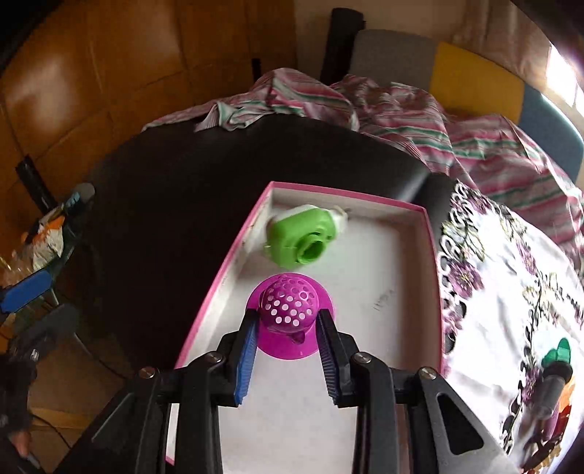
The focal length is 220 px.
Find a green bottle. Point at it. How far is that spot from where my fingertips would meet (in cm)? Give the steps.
Where the fingertips would meet: at (288, 316), depth ≈ 12.9 cm
Green bottle: at (301, 232), depth ≈ 18.2 cm
Forward = object depth - fingertip depth = 18.2 - 12.9 = 5.3 cm
Right of the fingertips ≈ 1.0 cm
Down from the fingertips ≈ -5.4 cm
Total distance = √(forward² + right² + down²) = √(5.3² + 1.0² + (-5.4)²) = 7.6 cm
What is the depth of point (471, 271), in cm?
20.5
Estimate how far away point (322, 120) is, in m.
0.519
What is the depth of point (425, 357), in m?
0.145
